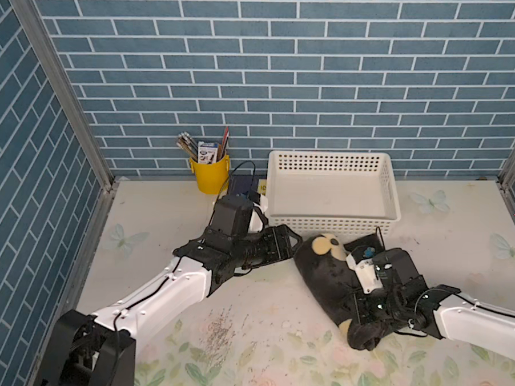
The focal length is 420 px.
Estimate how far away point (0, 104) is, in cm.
81.6
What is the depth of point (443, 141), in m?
1.171
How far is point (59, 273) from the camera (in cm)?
103.2
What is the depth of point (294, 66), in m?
0.994
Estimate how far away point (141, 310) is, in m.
0.507
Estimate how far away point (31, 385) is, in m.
0.903
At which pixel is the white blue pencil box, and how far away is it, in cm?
(208, 152), 107.1 cm
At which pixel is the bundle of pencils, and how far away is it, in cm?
(184, 140), 107.4 cm
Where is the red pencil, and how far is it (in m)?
(226, 134), 1.129 m
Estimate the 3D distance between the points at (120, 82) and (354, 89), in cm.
57.6
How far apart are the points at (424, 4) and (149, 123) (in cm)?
72.4
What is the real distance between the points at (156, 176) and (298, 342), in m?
0.668
